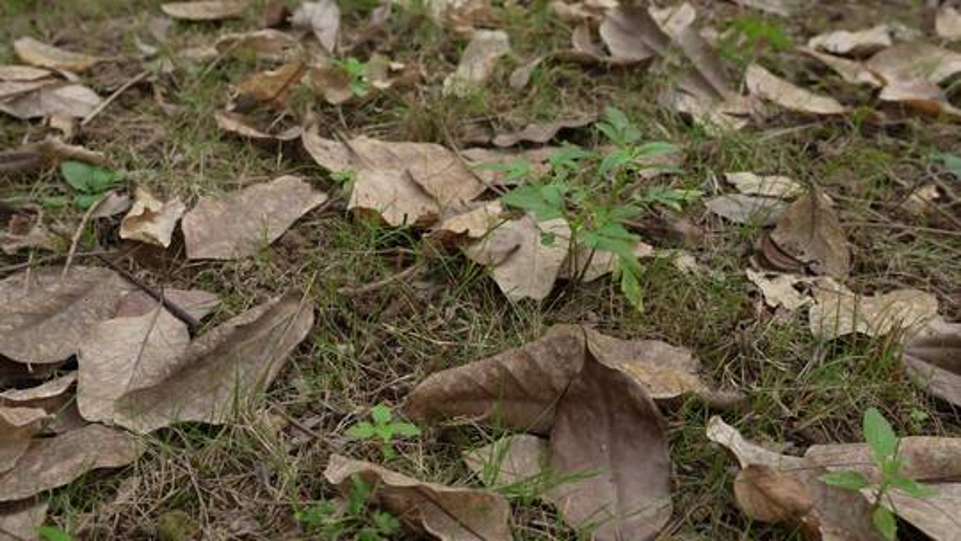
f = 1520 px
- the small green plant at (383,429) to the decaying leaf at (221,369) dist: 0.134 meters.
- the thin stick at (114,96) or the decaying leaf at (221,369) in front: The decaying leaf.
- depth to the small green plant at (383,429): 1.009 meters.
- the spot at (61,223) camera distance: 1.213 meters.
- the spot at (125,171) z distance from camera: 1.272 meters.
- the spot at (323,397) depth (from camera): 1.073 meters.
